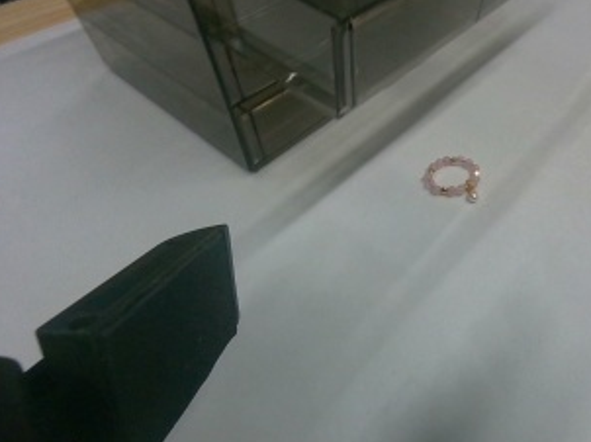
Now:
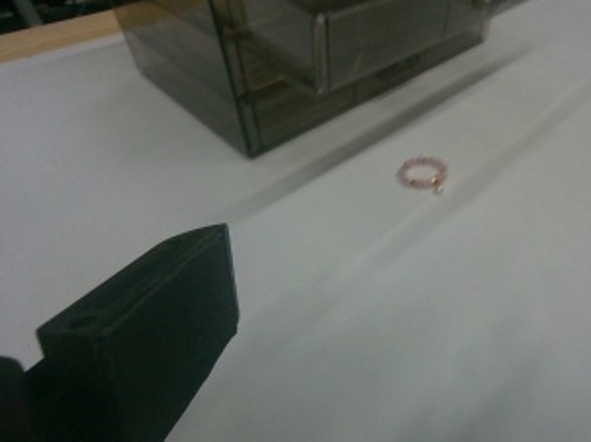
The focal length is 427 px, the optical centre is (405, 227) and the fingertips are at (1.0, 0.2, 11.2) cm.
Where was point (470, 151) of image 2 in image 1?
[500, 146]
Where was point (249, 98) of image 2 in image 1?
[245, 105]
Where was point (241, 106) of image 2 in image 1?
[237, 115]
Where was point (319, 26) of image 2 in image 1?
[345, 35]
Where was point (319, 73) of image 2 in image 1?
[343, 89]
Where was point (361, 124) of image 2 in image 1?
[373, 117]
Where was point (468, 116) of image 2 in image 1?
[494, 100]
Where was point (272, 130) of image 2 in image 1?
[272, 133]
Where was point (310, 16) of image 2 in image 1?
[332, 21]
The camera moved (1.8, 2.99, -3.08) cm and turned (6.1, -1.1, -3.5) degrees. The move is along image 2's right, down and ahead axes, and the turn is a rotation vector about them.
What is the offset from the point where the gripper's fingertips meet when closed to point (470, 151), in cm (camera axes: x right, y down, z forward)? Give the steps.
Match in image 1: (500, 146)
Lens distortion: small
With the camera's turn undone = (500, 146) rotated by (-6.1, 1.1, 3.5) degrees = (511, 198)
Parallax in y = 198 - 151 = 47 px
Pixels from centre = 198 - 227 = -29 px
Depth = (focal length · move down - pixels from centre · move ahead) / parallax = (427 · 2.99 - (-29) · (-3.08)) / 47 = (1276.73 - 89.32) / 47 = 1187.41 / 47 = 25.3 cm
Right of the camera = (x - centre x) · depth / focal length = (470 - 405) · 25.3 / 427 = 3.9 cm
Down from the camera = (y - centre y) · depth / focal length = (151 - 227) · 25.3 / 427 = -4.5 cm
From the fingertips = (right, down, depth) - fingertips = (3.9, -4.5, 25.3) - (1.0, 0.2, 11.2) = (2.9, -4.7, 14.1) cm
Between the fingers? no
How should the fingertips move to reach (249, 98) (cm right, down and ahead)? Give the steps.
Match in image 1: (245, 105)
Lens distortion: small
With the camera's turn undone = (245, 105) rotated by (-6.1, 1.1, 3.5) degrees = (264, 145)
Parallax in y = 145 - 98 = 47 px
Pixels from centre = 145 - 227 = -82 px
Depth = (focal length · move down - pixels from centre · move ahead) / parallax = (427 · 2.99 - (-82) · (-3.08)) / 47 = (1276.73 - 252.56) / 47 = 1024.17 / 47 = 21.8 cm
Right of the camera = (x - centre x) · depth / focal length = (249 - 405) · 21.8 / 427 = -8.0 cm
Down from the camera = (y - centre y) · depth / focal length = (98 - 227) · 21.8 / 427 = -6.6 cm
From the fingertips = (right, down, depth) - fingertips = (-8.0, -6.6, 21.8) - (1.0, 0.2, 11.2) = (-9.0, -6.8, 10.6) cm
Between the fingers? no
